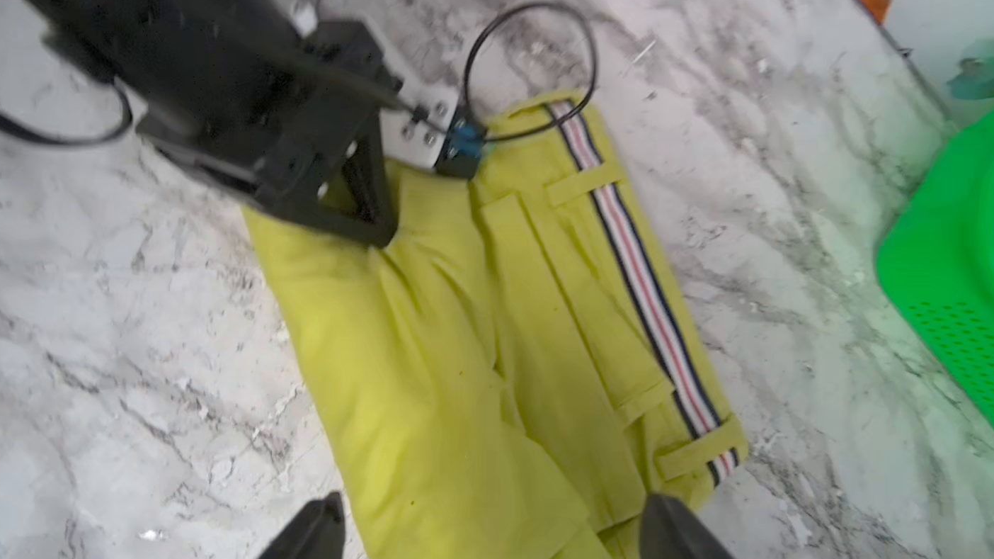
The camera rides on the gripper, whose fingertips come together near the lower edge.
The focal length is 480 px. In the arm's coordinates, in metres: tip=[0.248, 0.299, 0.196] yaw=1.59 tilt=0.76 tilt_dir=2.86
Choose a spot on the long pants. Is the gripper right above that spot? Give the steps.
Long pants: pixel (459, 352)
Spot straight below the gripper: (400, 454)
Offset right in the picture: about 0.028 m
Offset up in the picture: about 0.043 m
Picture right, in the arm's axes = (cos(yaw), sin(yaw)) = (cos(1.59), sin(1.59)) = (-0.019, 1.000)
Picture up, in the arm's axes = (-sin(yaw), cos(yaw)) = (-1.000, -0.019)
Move = offset right * picture right + offset up * picture up = 0.028 * (-0.019, 1.000) + 0.043 * (-1.000, -0.019) = (-0.044, 0.027) m
Target = tip + move = (0.248, 0.299) + (-0.044, 0.027) = (0.204, 0.326) m
Length of the move = sqrt((-0.044)^2 + 0.027^2) = 0.052 m
Lined up (within 0.02 m)? 0.052 >= 0.02, so no
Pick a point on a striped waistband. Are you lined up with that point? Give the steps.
Striped waistband: pixel (643, 280)
Spot straight below the gripper: (400, 454)
Offset right in the picture: about 0.157 m
Offset up in the picture: about 0.092 m
Picture right, in the arm's axes = (cos(yaw), sin(yaw)) = (cos(1.59), sin(1.59)) = (-0.019, 1.000)
Picture up, in the arm's axes = (-sin(yaw), cos(yaw)) = (-1.000, -0.019)
Move = offset right * picture right + offset up * picture up = 0.157 * (-0.019, 1.000) + 0.092 * (-1.000, -0.019) = (-0.095, 0.155) m
Target = tip + move = (0.248, 0.299) + (-0.095, 0.155) = (0.153, 0.454) m
Length of the move = sqrt((-0.095)^2 + 0.155^2) = 0.182 m
Lined up (within 0.02 m)? 0.182 >= 0.02, so no
